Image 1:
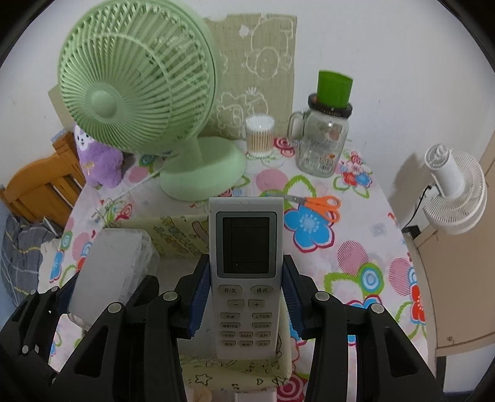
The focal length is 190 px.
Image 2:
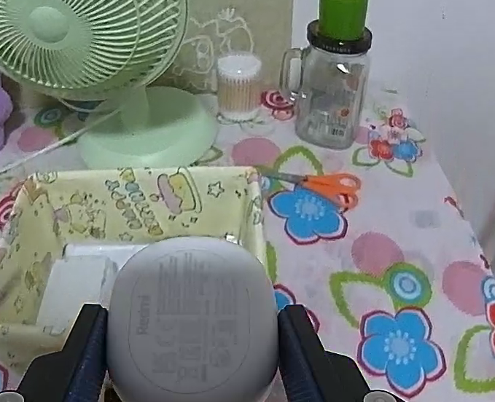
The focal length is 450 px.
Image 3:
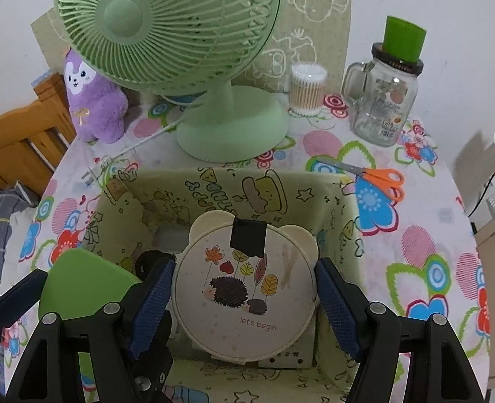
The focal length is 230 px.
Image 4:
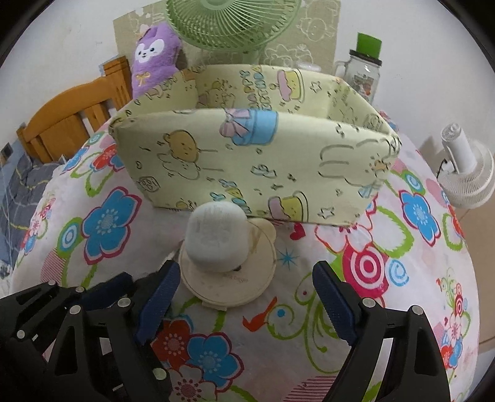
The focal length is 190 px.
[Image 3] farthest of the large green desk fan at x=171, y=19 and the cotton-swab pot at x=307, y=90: the cotton-swab pot
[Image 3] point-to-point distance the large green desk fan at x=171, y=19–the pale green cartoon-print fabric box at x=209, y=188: 13 cm
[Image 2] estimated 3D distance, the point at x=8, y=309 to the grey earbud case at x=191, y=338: 25 cm
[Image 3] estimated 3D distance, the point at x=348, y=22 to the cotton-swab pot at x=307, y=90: 15 cm
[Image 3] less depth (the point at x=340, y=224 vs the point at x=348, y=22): the point at x=340, y=224
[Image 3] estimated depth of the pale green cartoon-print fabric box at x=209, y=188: 18 cm
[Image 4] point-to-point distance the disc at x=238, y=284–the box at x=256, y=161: 8 cm
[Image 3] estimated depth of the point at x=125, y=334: 6 cm
